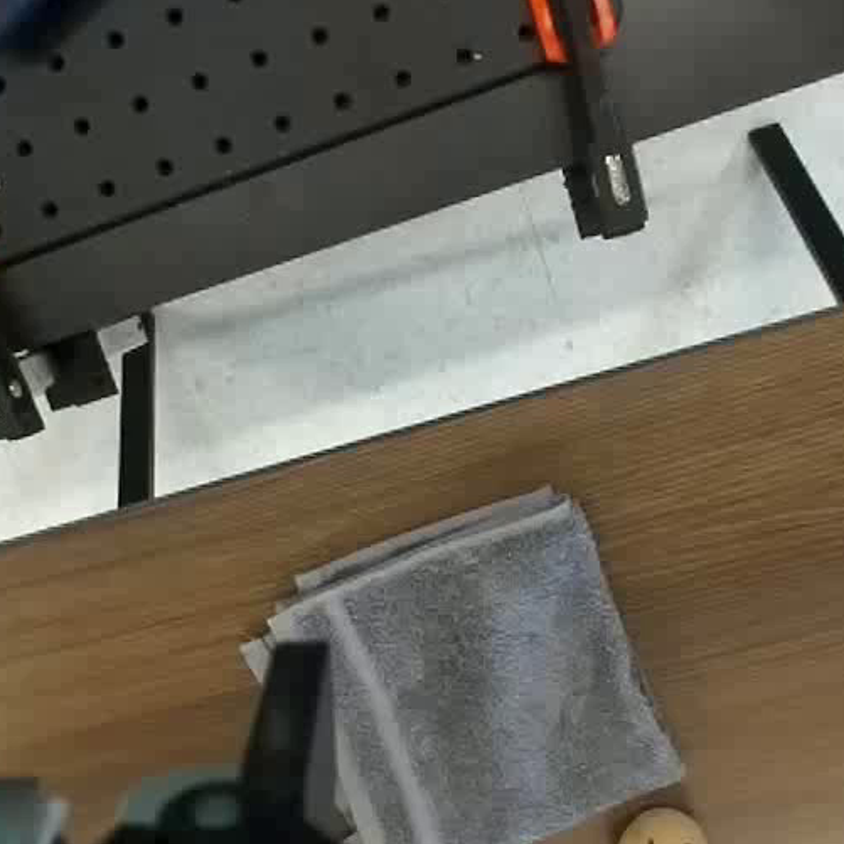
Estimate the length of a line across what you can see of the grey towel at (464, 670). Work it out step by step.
True size ~ 17.7 cm
Edges: (411, 533), (530, 841)
Size in the image = sqrt((530 - 411)**2 + (841 - 533)**2) = 330 px
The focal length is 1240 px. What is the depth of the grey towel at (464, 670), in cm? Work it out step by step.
Depth = focal length * true size / size in the image = 1240 * 17.7 / 330 = 66.5 cm
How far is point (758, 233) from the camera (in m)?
1.29
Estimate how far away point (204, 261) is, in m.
0.53
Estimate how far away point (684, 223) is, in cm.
128.6
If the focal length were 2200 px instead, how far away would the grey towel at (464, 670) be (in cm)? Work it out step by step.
Depth = focal length * true size / size in the image = 2200 * 17.7 / 330 = 118.0 cm
